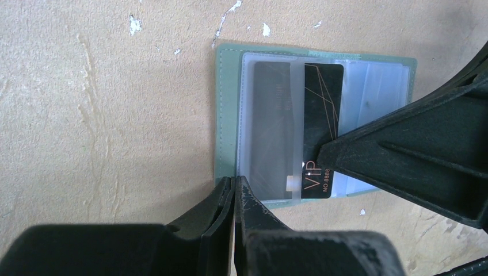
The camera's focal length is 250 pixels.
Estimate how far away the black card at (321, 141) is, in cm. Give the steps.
Real size: about 8.8 cm
Endpoints: (320, 198), (324, 64)
Size in the image = sqrt((324 - 320)^2 + (198 - 64)^2) = 134 px
Distance = focal length * real size / size in the image = 250 * 8.8 / 134 = 16.4 cm
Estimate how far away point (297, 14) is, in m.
0.15
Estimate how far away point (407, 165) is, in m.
0.13
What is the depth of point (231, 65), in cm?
14.1
